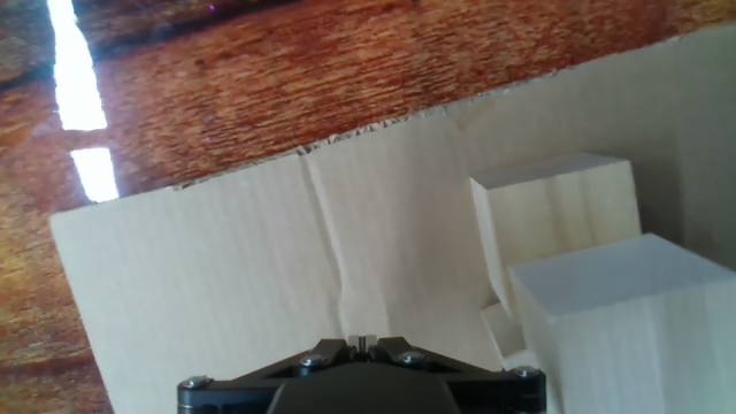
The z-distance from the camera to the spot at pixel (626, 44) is 11 inches.
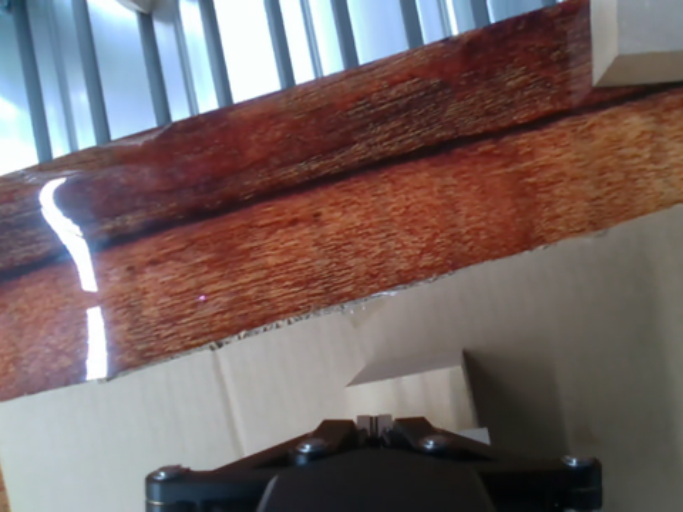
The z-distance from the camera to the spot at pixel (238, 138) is 15 inches.
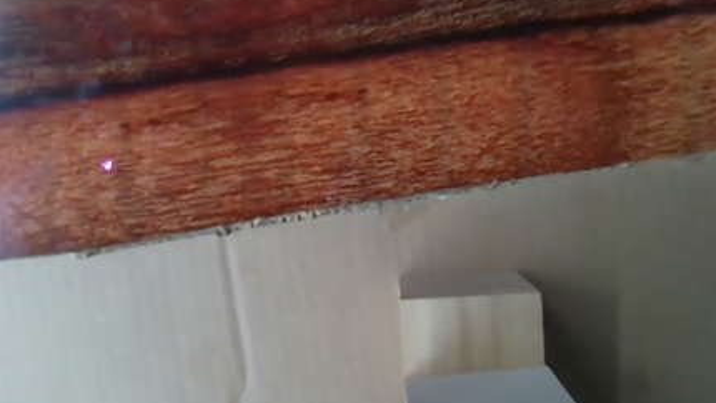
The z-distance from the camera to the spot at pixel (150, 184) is 15 inches.
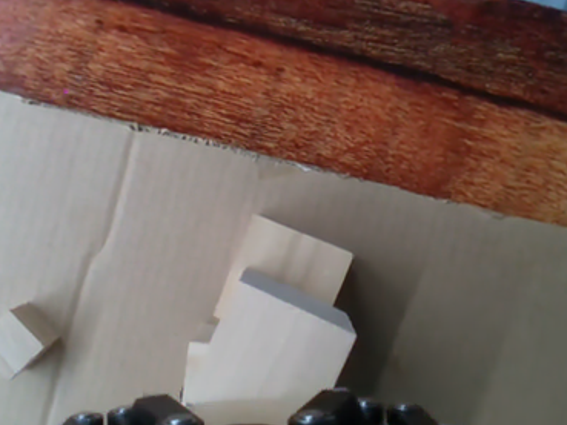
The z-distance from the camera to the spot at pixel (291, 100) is 17 inches.
